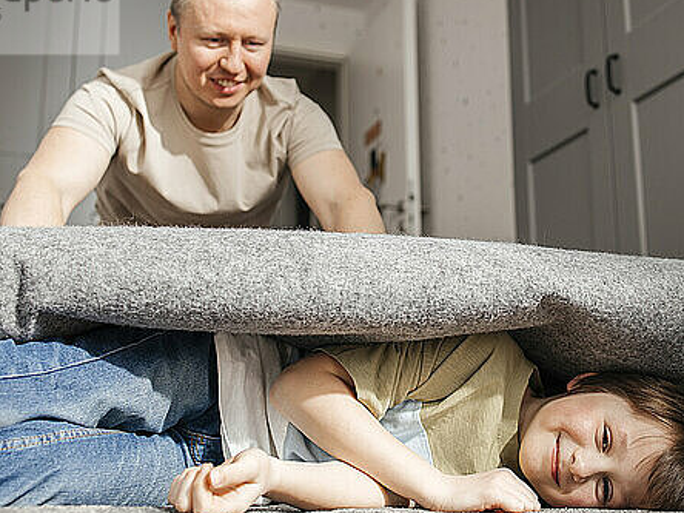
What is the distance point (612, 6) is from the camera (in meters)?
2.32

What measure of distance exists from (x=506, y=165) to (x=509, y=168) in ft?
0.09

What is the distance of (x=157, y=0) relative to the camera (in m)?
3.24

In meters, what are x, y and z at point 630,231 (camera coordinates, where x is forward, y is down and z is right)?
(2.17, -0.06, 0.75)

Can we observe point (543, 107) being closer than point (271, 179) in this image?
No

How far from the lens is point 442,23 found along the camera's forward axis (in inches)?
135

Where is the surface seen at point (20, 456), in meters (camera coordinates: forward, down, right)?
(0.72, 0.17, -0.28)

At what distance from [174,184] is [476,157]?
5.97ft

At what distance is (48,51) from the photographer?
9.84 feet

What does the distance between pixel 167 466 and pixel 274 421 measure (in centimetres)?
12

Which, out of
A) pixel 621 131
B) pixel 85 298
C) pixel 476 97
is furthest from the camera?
pixel 476 97

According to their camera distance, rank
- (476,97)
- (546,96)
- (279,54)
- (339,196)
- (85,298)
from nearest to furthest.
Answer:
(85,298)
(339,196)
(546,96)
(476,97)
(279,54)

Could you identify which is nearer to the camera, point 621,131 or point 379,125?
point 621,131

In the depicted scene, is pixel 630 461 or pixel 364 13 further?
pixel 364 13

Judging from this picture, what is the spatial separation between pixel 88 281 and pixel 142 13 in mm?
2718

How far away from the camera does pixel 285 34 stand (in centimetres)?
393

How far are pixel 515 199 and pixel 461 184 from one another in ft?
1.42

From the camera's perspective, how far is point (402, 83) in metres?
3.20

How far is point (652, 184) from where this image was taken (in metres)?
2.10

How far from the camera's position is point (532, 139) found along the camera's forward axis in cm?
270

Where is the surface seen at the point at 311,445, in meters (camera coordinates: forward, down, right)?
(0.88, 0.20, -0.03)

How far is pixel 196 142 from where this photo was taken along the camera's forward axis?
1518 mm

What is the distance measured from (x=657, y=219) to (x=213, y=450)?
1532mm
